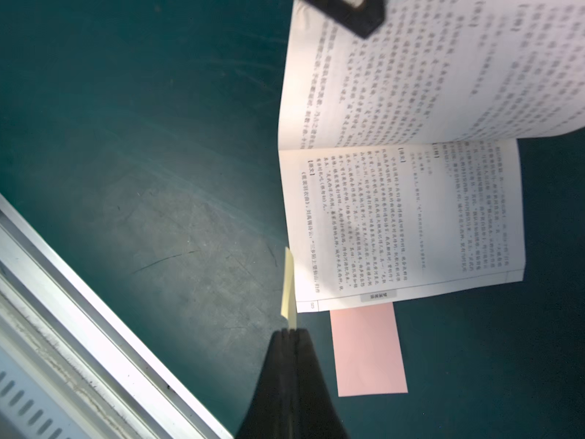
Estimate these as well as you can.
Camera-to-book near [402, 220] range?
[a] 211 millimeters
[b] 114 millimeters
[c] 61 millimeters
[a]
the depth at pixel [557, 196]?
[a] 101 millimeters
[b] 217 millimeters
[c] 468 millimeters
[b]
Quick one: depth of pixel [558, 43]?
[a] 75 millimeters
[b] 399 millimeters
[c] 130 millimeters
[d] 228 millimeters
[c]
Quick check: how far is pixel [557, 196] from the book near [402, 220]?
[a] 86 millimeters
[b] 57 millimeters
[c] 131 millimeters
[c]
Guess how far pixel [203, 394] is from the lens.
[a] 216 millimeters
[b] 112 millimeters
[a]
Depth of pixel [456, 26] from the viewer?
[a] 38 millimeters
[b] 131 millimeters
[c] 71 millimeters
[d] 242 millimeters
[b]
